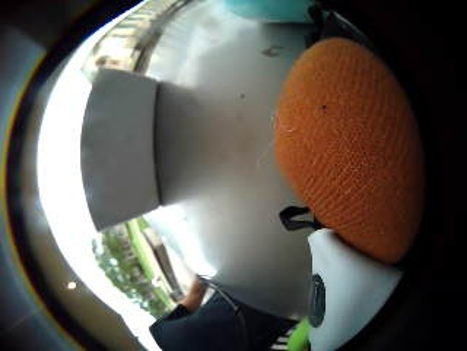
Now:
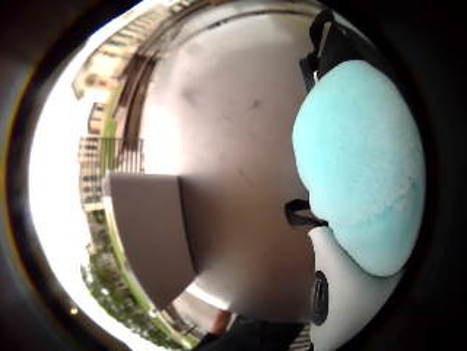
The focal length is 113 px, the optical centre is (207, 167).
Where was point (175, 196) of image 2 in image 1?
[152, 98]
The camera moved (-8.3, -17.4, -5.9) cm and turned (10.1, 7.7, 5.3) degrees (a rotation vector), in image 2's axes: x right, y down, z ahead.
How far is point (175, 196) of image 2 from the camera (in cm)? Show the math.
In image 1: (152, 98)
Lens distortion: too large to triangulate
Depth ≈ 27.1 cm
